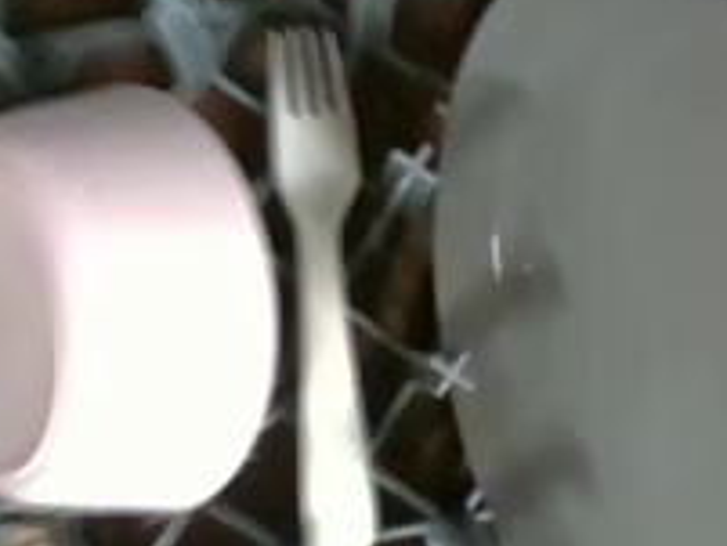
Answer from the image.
Query: Using depth, how far is the point at (48, 370) from the point at (508, 504), in centimetres?
Result: 15.2
Query: Is the point at (48, 370) nearer than 20 cm to the camera or not? (Y/N)
Result: N.
Query: I'd like the distance from the camera to the point at (584, 204). I need it in centimetres.
Result: 31.7
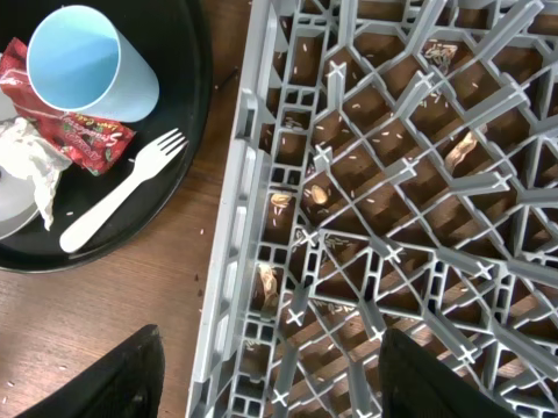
Query: Using depth, how far is the point at (44, 59) from the point at (115, 393), in centimetres?
Result: 30.3
Query: Is the point at (44, 59) nearer than 37 cm to the camera or not? (Y/N)
Result: Y.
Query: I'd like the distance from the camera to the point at (283, 65). I need it in centimetres.
Result: 32.5
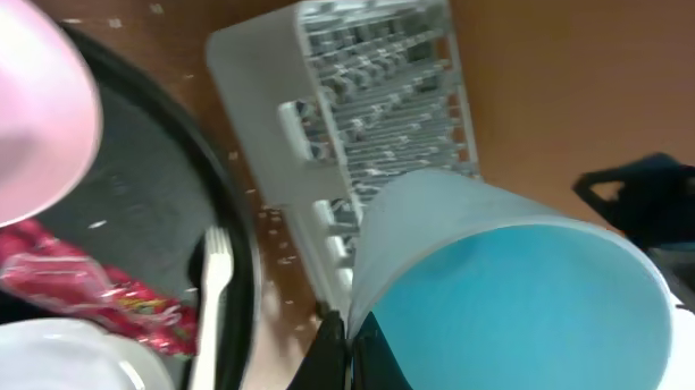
Query: Using depth, how far is the point at (631, 350) from the point at (139, 240), in centimetres?
Result: 28.7
Query: Is the point at (139, 240) nearer than 60 cm to the camera or not? (Y/N)
Result: Y.
Query: I'd like the distance from the camera to the point at (199, 365). I need it in centimetres.
Result: 29.6
